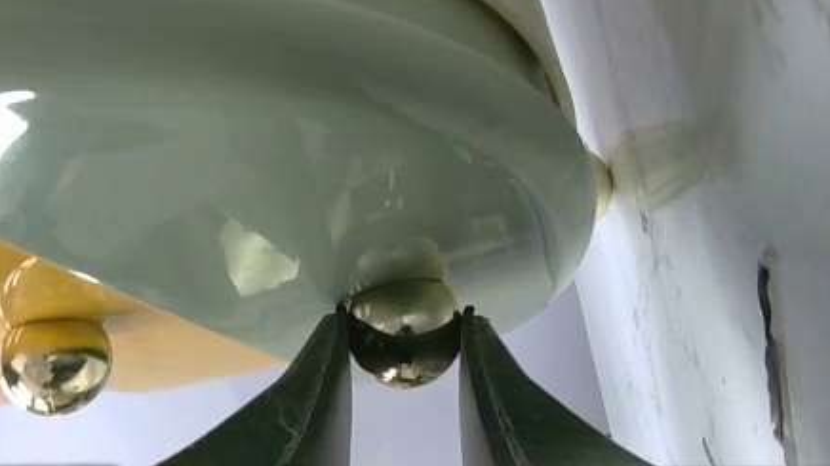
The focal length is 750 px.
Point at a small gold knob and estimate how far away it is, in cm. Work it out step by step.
Pixel: (52, 358)
Edge pixels: (55, 320), (55, 413)
Span in pixels = 413 - 320 = 93 px
Physical span: about 2.0 cm
Depth = focal length * physical span / span in pixels = 750 * 2.0 / 93 = 16.1 cm
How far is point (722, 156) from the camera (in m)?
0.11
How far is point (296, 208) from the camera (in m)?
0.11
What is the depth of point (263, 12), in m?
0.08
